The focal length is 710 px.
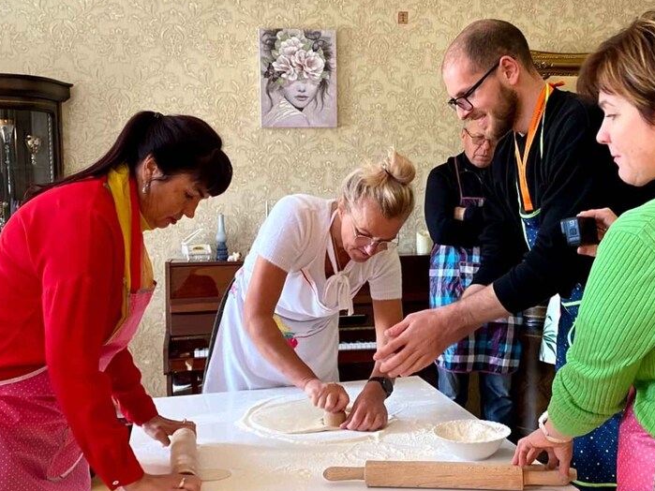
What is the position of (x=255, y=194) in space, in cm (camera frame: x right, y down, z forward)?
(-38, -27, 382)

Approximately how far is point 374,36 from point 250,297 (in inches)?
88.0

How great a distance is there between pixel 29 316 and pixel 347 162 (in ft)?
8.81

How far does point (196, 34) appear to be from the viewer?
12.2 feet

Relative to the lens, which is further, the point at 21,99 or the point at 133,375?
the point at 21,99

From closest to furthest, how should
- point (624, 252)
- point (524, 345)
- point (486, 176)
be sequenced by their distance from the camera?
point (624, 252) < point (486, 176) < point (524, 345)

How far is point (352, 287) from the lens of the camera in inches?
85.9

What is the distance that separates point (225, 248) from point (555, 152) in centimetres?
222

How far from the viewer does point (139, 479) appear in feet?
4.16

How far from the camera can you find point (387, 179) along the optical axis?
6.35ft

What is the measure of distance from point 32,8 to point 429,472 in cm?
324

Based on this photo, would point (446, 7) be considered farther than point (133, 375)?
Yes

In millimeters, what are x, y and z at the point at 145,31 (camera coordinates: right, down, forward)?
(-926, -1093, 3682)

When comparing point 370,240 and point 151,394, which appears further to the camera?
point 151,394

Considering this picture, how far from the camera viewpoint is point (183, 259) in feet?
12.1

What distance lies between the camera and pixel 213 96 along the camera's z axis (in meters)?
3.75

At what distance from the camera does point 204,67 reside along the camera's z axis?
3.72 m

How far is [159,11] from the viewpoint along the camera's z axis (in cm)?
368

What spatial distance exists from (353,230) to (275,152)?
6.26 ft

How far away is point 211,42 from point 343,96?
74 centimetres

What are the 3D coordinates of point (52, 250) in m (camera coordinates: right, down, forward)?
(-0.48, 0.01, 1.27)

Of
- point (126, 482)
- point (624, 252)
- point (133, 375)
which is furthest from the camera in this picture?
point (133, 375)

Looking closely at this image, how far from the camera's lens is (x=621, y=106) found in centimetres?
109
